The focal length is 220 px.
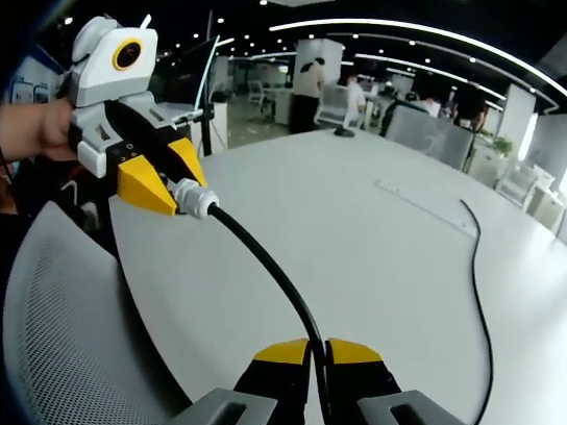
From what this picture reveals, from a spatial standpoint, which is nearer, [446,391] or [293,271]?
[446,391]

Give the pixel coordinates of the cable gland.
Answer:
(191, 197)

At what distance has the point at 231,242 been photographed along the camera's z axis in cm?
34.3

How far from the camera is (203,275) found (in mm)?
284

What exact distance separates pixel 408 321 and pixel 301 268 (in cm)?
16.5

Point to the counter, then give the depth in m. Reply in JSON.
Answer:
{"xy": [384, 256], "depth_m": 0.325}

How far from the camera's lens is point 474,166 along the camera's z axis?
211.2cm

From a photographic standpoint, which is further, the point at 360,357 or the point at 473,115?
the point at 473,115

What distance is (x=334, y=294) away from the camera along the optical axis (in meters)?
0.266

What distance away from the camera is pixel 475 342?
17.6cm

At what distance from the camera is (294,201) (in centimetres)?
45.1

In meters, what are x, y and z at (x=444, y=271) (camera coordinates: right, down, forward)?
(0.273, 0.096, 0.293)

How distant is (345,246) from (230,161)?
425mm

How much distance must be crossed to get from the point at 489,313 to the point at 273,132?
12.518 feet

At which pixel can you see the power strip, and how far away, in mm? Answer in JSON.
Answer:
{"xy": [420, 206], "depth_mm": 470}

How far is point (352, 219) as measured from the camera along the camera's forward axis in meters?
0.408

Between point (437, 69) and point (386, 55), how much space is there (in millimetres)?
1341

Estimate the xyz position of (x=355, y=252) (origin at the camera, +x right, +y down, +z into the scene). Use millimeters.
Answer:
(115, 63, 332)

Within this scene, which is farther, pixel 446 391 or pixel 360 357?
pixel 446 391

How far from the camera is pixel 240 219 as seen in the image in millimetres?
393
